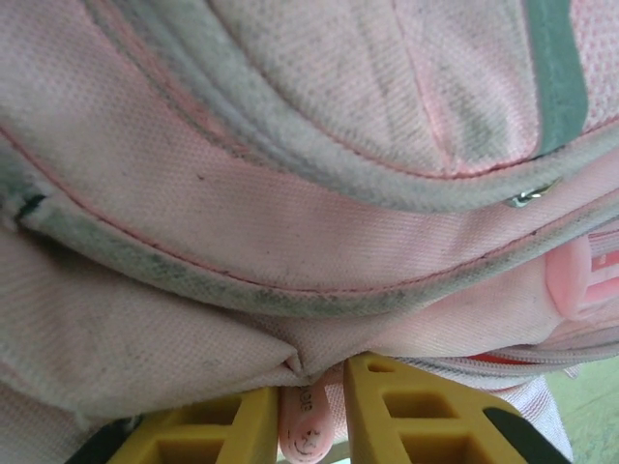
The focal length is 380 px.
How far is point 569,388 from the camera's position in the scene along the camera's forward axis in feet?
0.57

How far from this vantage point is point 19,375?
4.9 centimetres

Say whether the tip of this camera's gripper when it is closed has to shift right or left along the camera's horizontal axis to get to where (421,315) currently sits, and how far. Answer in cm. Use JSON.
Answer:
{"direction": "right", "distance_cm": 2.6}

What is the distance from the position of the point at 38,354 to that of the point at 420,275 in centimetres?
6.4

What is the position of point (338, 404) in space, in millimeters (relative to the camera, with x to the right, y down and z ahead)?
(8, 42, 91)

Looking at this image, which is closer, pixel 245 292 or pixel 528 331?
pixel 245 292

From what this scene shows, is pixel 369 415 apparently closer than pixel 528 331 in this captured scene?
Yes

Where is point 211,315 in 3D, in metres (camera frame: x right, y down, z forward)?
(-0.016, 0.014, 0.063)

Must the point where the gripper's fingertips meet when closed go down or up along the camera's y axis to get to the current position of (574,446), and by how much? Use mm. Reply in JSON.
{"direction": "down", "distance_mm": 73}

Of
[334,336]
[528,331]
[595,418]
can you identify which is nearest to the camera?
[334,336]

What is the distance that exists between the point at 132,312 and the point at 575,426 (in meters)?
0.22

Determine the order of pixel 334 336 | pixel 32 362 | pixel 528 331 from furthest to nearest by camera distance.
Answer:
pixel 528 331
pixel 334 336
pixel 32 362

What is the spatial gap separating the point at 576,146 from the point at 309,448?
0.08 m

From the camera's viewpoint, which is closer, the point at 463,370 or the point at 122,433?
the point at 122,433

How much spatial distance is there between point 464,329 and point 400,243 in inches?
1.45

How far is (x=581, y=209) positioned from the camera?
0.08 m

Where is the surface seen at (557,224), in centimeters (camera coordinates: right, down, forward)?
(5.4, -0.1, 8.0)

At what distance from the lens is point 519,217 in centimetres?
7.6

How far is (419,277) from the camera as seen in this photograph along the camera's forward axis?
0.07 m

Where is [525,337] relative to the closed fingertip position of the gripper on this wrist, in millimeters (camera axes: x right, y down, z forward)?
(58, -5, 7)

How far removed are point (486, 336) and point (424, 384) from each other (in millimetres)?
32

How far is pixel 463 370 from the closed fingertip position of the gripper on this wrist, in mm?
42

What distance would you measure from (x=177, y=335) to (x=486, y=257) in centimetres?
6.1

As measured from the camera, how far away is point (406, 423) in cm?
6.0

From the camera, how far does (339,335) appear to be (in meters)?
0.07

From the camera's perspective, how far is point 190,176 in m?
0.05

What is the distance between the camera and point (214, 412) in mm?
70
